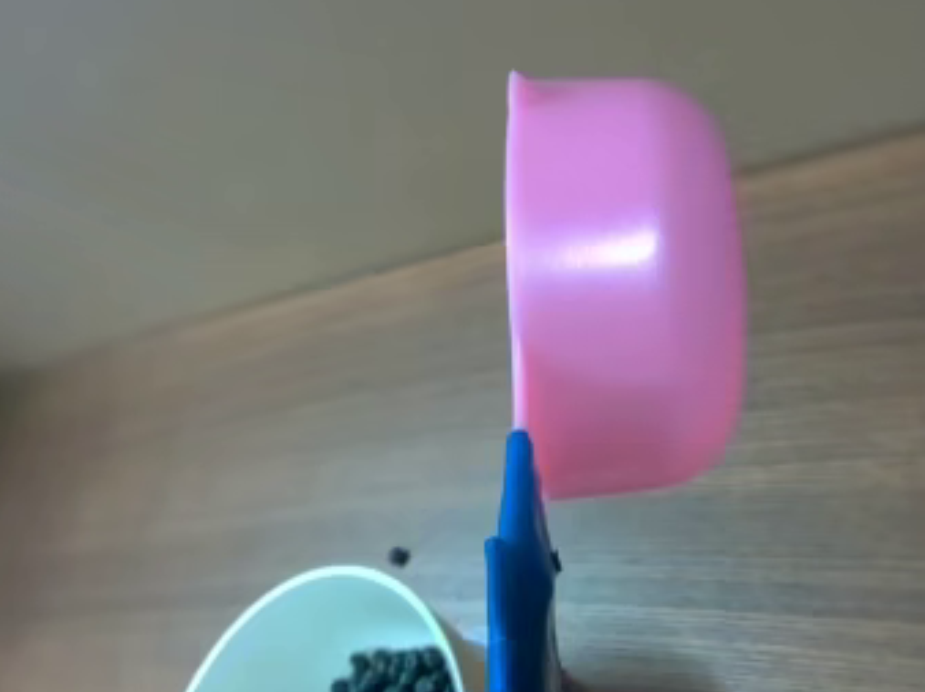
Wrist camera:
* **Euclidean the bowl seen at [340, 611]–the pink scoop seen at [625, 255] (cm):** 29.1
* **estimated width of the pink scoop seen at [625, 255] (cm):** 3.5
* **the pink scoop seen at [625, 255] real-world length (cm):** 6.5
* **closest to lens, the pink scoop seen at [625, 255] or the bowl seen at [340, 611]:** pink scoop
